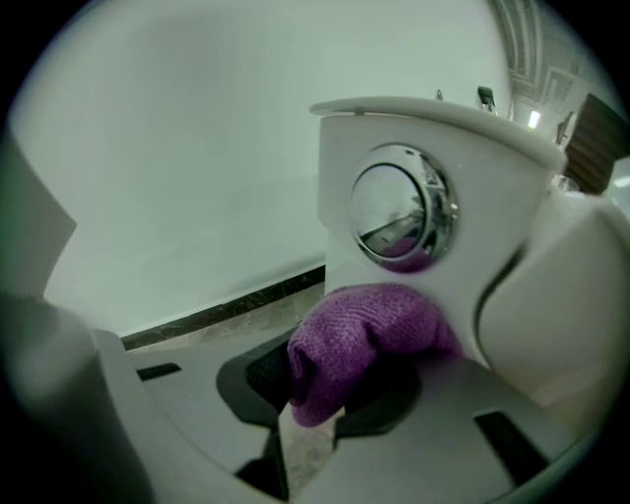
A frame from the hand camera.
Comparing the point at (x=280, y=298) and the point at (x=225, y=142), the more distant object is the point at (x=280, y=298).
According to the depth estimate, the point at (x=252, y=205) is 31.1 centimeters from the camera.
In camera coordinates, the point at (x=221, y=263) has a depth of 35.1 centimeters.
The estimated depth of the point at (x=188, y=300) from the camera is 35.0 centimeters.
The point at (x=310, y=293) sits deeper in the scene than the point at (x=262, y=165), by 30.0 centimeters.
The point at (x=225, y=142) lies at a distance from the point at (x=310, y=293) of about 53.1 centimeters.
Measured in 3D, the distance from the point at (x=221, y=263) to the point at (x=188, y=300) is 17.8 centimeters.
